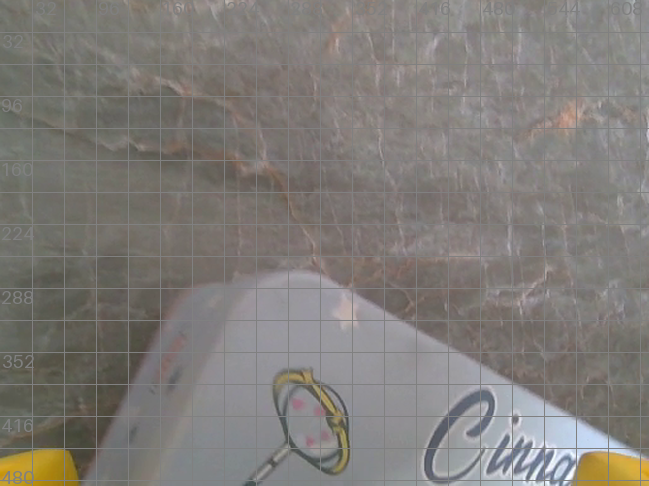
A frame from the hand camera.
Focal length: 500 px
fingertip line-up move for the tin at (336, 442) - right by 2 millimeters, then up by 7 millimeters
